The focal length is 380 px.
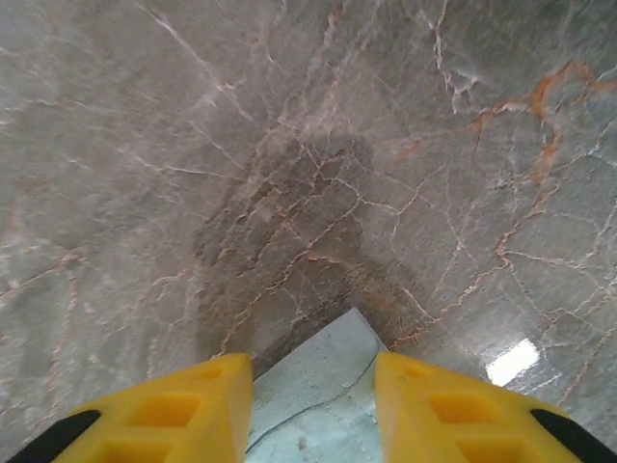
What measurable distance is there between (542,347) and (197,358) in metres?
0.09

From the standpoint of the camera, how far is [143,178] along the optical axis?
95mm

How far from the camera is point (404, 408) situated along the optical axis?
0.223 feet

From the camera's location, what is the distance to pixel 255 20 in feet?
0.30

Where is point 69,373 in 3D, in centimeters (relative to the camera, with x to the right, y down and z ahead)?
(-6.6, 3.9, 10.1)

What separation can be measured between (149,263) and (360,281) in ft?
0.18

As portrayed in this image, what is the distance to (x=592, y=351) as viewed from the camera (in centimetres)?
10.1

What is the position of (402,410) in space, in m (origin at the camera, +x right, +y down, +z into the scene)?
(0.017, 0.034, 0.069)

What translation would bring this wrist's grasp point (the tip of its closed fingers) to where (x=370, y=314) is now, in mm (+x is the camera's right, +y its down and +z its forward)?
(15, -12, 6)

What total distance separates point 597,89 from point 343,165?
0.07 metres

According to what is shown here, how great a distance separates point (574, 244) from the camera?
0.319 ft

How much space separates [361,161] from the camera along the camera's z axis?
3.72 inches

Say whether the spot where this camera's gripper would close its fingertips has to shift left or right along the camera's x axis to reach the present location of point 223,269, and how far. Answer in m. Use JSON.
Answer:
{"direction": "left", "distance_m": 0.024}

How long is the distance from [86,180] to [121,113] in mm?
19

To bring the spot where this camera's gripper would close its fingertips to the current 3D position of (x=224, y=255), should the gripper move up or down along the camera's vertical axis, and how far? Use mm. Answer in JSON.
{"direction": "up", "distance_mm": 28}

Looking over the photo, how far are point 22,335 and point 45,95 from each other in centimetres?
6.3

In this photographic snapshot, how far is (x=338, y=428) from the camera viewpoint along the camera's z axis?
0.325 feet

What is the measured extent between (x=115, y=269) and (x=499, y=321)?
102mm

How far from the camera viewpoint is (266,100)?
3.65 inches

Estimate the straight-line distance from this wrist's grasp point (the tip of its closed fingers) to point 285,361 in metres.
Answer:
0.009

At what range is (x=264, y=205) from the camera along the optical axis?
0.315 feet

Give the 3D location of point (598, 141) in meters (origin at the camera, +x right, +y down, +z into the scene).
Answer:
(0.072, -0.022, 0.094)
